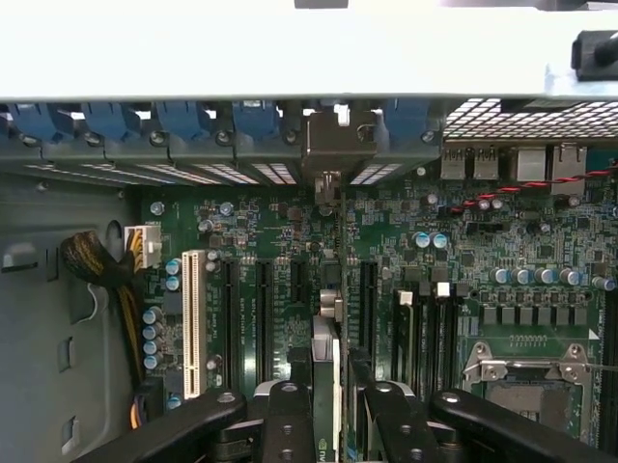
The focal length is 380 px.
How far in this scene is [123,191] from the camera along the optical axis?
0.215m

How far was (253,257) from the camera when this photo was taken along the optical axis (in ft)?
0.739

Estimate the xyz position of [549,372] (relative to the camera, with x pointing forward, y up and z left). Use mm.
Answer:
(221, -81, -143)

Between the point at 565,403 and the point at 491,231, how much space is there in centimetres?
11.5

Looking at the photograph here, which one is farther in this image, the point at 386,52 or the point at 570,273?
the point at 570,273

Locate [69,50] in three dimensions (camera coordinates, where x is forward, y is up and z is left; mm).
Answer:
(72, 35, 46)

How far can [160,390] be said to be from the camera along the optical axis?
225mm

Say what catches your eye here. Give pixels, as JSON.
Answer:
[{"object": "gpu", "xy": [326, 371]}]

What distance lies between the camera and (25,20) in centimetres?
7.1

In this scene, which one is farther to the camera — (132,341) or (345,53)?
(132,341)

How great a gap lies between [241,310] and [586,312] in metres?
0.203

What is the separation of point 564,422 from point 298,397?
0.209 meters

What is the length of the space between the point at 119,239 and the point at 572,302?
0.865 feet

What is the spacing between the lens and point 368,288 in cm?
22.2

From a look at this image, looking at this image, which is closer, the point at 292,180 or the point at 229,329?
the point at 292,180

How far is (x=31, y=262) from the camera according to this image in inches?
5.89

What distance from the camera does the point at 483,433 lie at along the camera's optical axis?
0.087m

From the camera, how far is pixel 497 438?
84 mm
